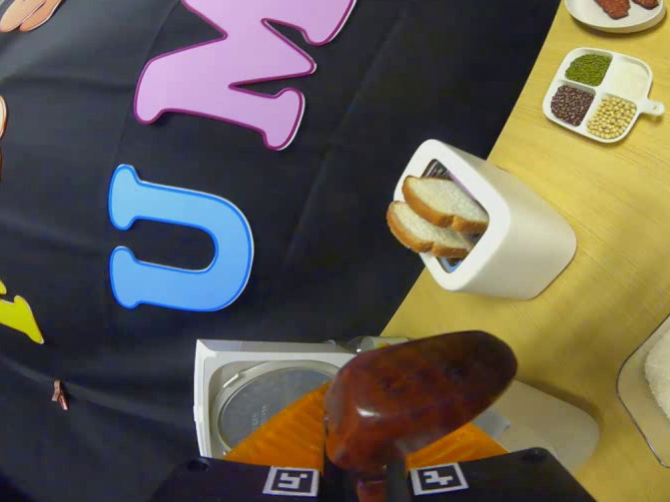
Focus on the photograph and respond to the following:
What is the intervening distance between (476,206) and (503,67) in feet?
1.442

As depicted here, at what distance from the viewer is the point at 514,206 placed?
0.863ft

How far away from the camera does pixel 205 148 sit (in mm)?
459

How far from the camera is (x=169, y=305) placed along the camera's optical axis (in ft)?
1.870

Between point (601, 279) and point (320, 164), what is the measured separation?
0.467 metres

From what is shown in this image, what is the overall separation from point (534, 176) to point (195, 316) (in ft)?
2.219

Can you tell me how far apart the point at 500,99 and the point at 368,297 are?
0.557 m

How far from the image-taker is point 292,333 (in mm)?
670

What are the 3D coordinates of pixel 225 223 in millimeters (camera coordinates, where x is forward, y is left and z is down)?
(526, 190, -53)

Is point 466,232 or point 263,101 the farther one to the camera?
point 263,101

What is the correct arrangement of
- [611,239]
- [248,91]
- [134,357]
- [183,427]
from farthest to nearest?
[183,427] > [134,357] > [248,91] > [611,239]

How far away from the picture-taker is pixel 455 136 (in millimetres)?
540

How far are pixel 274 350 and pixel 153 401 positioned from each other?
611mm

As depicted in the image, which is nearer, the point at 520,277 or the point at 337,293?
the point at 520,277

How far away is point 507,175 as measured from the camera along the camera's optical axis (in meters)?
0.393

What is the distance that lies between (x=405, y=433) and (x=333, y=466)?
0.026 meters

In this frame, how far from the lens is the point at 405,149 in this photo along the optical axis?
53.6 centimetres

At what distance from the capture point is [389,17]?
398 mm

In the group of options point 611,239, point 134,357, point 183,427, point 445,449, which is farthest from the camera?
point 183,427

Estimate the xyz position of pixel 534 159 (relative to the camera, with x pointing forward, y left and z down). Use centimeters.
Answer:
(39.4, -30.0, -15.7)

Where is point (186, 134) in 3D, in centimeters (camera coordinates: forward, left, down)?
(43.8, 24.2, -20.7)

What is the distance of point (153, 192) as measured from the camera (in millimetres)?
465

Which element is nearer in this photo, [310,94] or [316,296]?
[310,94]
